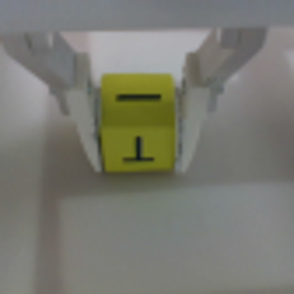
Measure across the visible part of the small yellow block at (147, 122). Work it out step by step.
Real span: about 3.1 cm
Edge pixels: (103, 122), (173, 122)
Span in the image = 173 - 103 = 70 px
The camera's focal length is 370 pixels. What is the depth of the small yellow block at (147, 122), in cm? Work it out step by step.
Depth = focal length * real span / span in the image = 370 * 3.1 / 70 = 16.4 cm
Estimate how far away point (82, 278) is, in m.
0.139
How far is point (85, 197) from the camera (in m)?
0.161
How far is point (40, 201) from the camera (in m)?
0.158
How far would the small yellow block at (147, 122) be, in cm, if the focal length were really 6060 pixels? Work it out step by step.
Depth = focal length * real span / span in the image = 6060 * 3.1 / 70 = 268.4 cm
